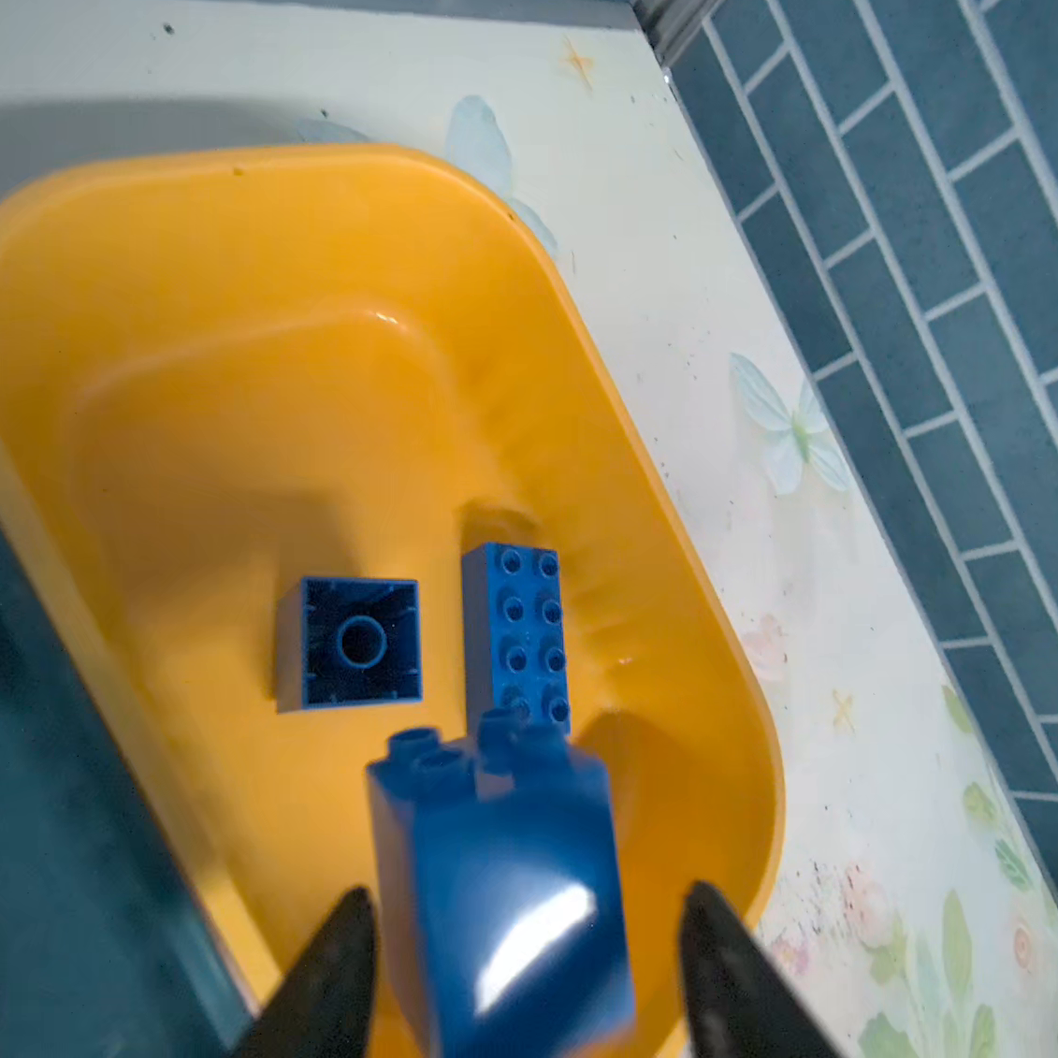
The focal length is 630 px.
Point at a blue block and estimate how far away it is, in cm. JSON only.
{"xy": [345, 623], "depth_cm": 16.8}
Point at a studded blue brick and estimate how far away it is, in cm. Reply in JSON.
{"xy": [514, 630], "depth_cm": 21.3}
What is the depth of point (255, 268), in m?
0.18
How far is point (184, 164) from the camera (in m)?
0.15
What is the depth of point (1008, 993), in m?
0.38
